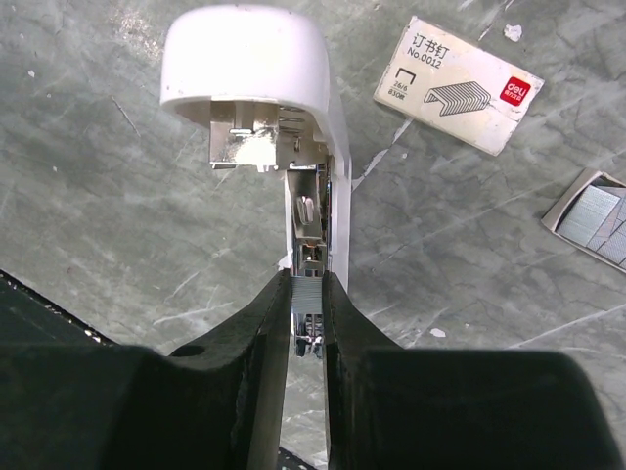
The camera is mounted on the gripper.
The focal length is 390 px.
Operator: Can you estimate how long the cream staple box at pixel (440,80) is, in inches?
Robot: 2 inches.
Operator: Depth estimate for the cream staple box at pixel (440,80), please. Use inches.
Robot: 6 inches.
